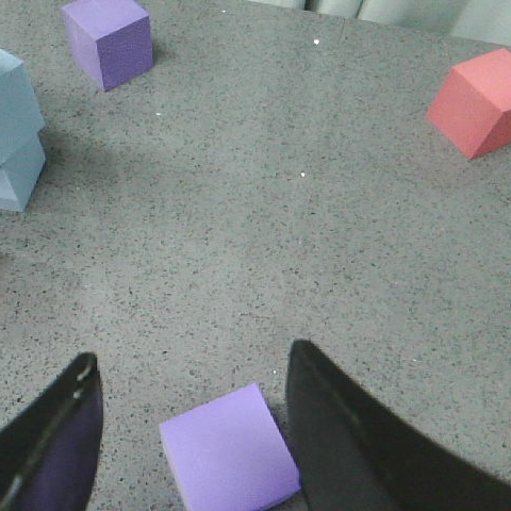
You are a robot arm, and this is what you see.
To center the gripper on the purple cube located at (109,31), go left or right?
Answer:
left
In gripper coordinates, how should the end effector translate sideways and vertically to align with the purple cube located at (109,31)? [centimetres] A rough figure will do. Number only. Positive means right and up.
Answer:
[-8, 8]
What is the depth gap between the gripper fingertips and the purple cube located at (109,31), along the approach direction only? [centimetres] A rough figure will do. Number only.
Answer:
41
